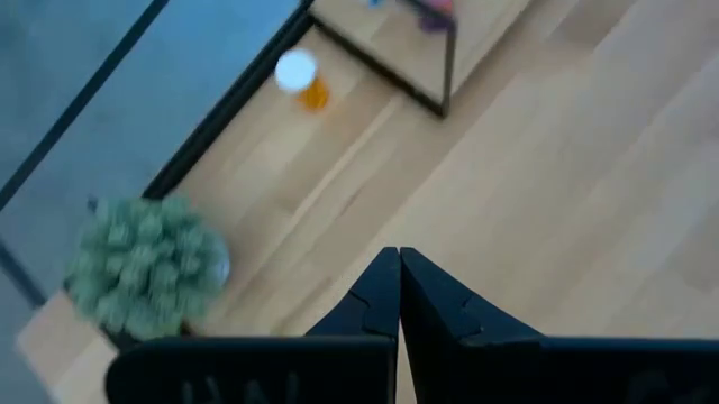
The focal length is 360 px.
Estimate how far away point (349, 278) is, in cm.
41.3
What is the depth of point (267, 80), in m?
0.464
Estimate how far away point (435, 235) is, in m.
0.402
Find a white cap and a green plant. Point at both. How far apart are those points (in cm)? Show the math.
White cap: at (296, 71), depth ≈ 38.9 cm
Green plant: at (143, 282), depth ≈ 31.9 cm
Difference across the image ≈ 24.5 cm
Depth difference = 38.9 - 31.9 = 7.0 cm
Total distance = √(difference across the image² + depth difference²) = √(24.5² + 7.0²) = 25.5 cm
